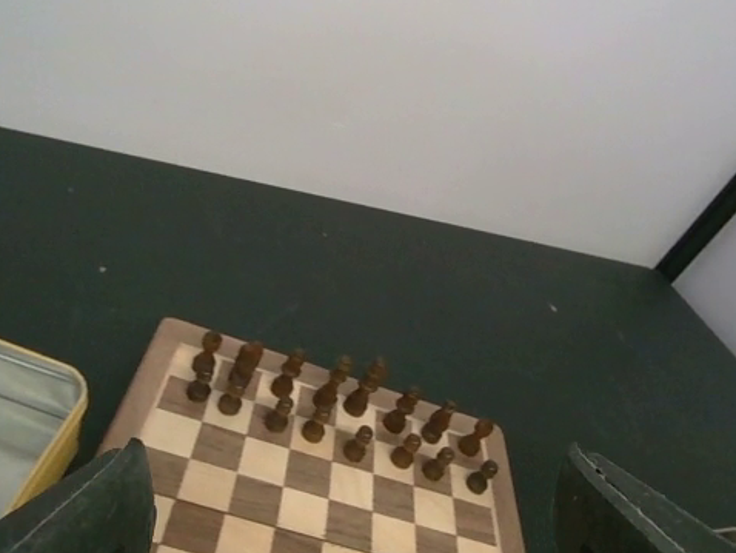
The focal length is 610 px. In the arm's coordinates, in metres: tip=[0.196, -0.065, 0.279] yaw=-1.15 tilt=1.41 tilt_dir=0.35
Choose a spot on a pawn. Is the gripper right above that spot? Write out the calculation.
Pawn: pixel (478, 479)
Spot straight below the gripper: below the picture
Error right in the picture ≈ 0.192 m
Error up in the picture ≈ 0.212 m
Picture right, in the arm's axes = (cos(yaw), sin(yaw)) = (cos(-1.15), sin(-1.15)) = (0.408, -0.913)
Picture up, in the arm's axes = (-sin(yaw), cos(yaw)) = (0.913, 0.408)
Move = error right × picture right + error up × picture up = 0.192 × (0.408, -0.913) + 0.212 × (0.913, 0.408) = (0.272, -0.089) m
Target = tip + move = (0.196, -0.065) + (0.272, -0.089) = (0.468, -0.154) m
Length of the move = √(0.272² + (-0.089)²) = 0.286 m
Lined up (within 0.02 m)? 0.286 ≥ 0.02, so no
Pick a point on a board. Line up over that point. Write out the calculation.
Board: pixel (285, 539)
Spot straight below the gripper: below the picture
Error right in the picture ≈ 0.058 m
Error up in the picture ≈ 0.139 m
Picture right, in the arm's axes = (cos(yaw), sin(yaw)) = (cos(-1.15), sin(-1.15)) = (0.408, -0.913)
Picture up, in the arm's axes = (-sin(yaw), cos(yaw)) = (0.913, 0.408)
Move = error right × picture right + error up × picture up = 0.058 × (0.408, -0.913) + 0.139 × (0.913, 0.408) = (0.151, 0.004) m
Target = tip + move = (0.196, -0.065) + (0.151, 0.004) = (0.347, -0.061) m
Length of the move = √(0.151² + 0.004²) = 0.151 m
Lined up to begin with (within 0.02 m)? 0.151 ≥ 0.02, so no
